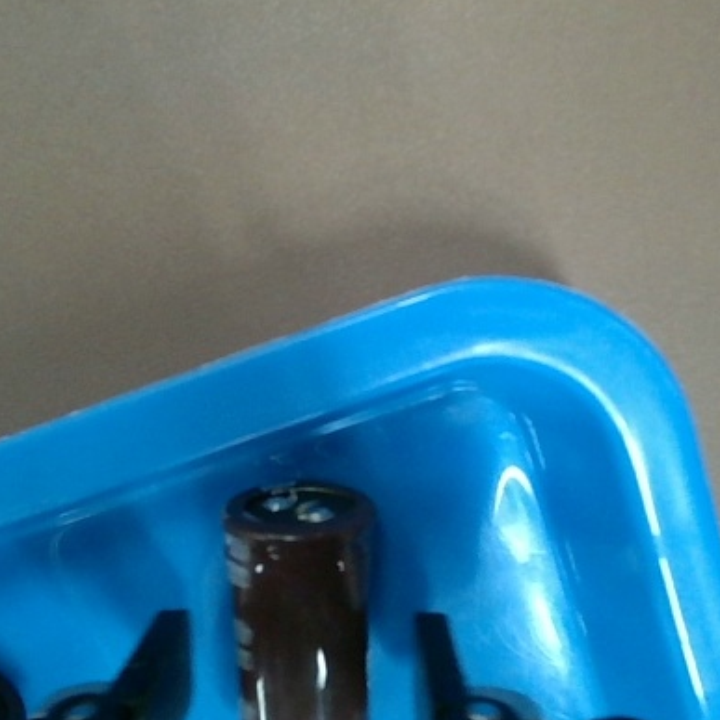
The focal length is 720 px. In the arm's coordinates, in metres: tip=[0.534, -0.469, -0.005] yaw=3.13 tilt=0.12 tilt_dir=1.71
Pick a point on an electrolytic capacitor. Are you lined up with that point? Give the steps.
Electrolytic capacitor: pixel (298, 650)
Spot straight below the gripper: (299, 678)
Offset right in the image: about 0.002 m
Offset up in the image: about 0.026 m
Image right, in the arm's axes = (cos(yaw), sin(yaw)) = (cos(3.13), sin(3.13)) = (-1.000, 0.012)
Image up, in the arm's axes = (-sin(yaw), cos(yaw)) = (-0.012, -1.000)
Move = offset right * image right + offset up * image up = 0.002 * (-1.000, 0.012) + 0.026 * (-0.012, -1.000) = (-0.002, -0.026) m
Target = tip + move = (0.534, -0.469) + (-0.002, -0.026) = (0.532, -0.495) m
Length of the move = sqrt((-0.002)^2 + (-0.026)^2) = 0.026 m
Lined up (within 0.02 m)? 0.026 >= 0.02, so no
